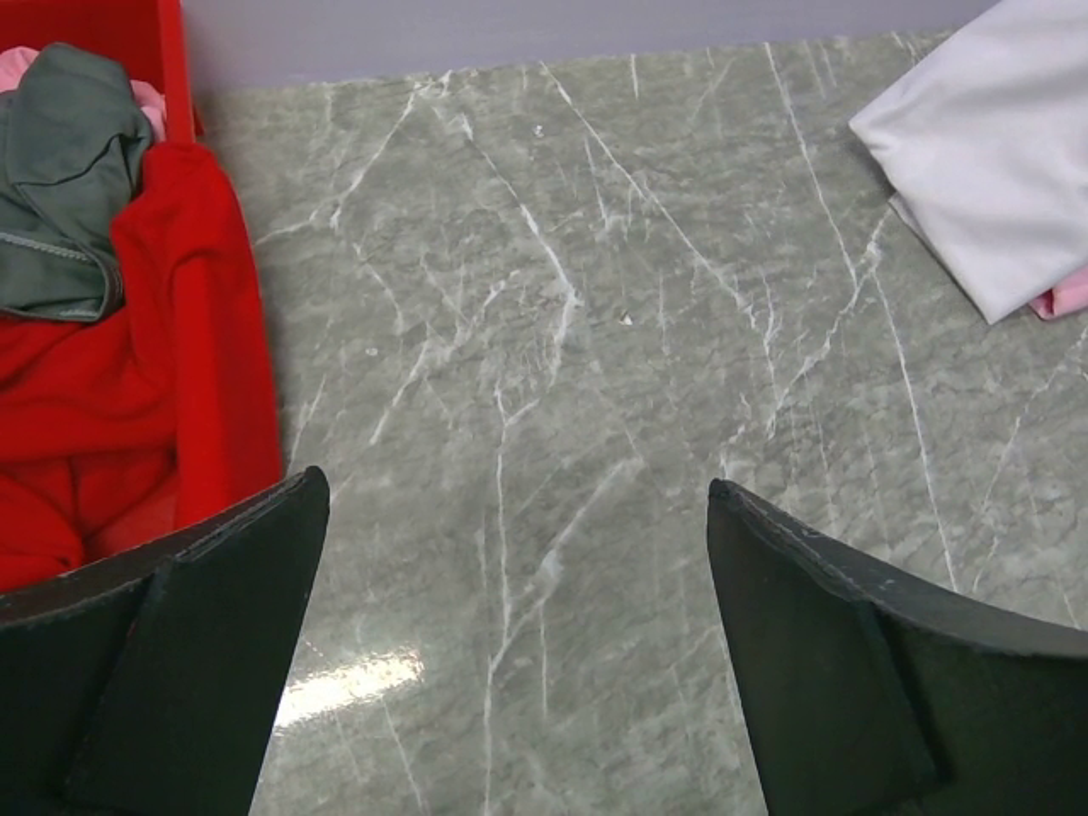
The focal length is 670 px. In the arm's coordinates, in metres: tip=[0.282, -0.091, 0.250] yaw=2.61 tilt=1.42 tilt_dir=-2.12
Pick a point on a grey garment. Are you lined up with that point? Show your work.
Grey garment: at (77, 135)
Spot straight below the gripper: (470, 670)
Offset right in the picture ≈ -0.252 m
Offset up in the picture ≈ 0.272 m
Picture right, in the arm's axes = (cos(yaw), sin(yaw)) = (cos(2.61), sin(2.61)) = (-0.862, 0.507)
Picture up, in the arm's axes = (-sin(yaw), cos(yaw)) = (-0.507, -0.862)
Move = offset right × picture right + offset up × picture up = -0.252 × (-0.862, 0.507) + 0.272 × (-0.507, -0.862) = (0.079, -0.362) m
Goal = tip + move = (0.282, -0.091) + (0.079, -0.362) = (0.361, -0.453) m
Distance to move = √(0.079² + (-0.362)²) = 0.371 m
Lined up (within 0.02 m)? 0.371 ≥ 0.02, so no
